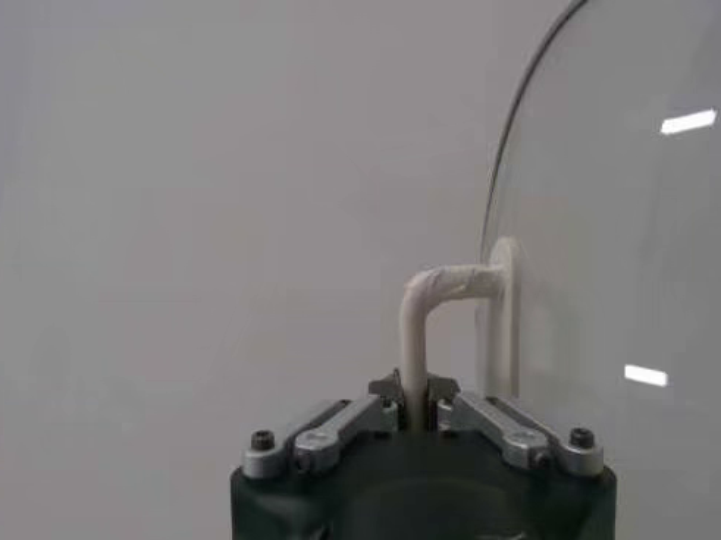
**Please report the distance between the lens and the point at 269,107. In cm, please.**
61.7 centimetres

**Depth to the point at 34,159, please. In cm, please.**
71.6 centimetres

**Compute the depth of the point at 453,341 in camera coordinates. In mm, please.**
561 millimetres

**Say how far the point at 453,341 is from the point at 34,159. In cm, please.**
64.7 centimetres

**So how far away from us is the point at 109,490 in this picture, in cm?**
66.2 centimetres

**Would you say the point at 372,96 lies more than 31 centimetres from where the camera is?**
Yes

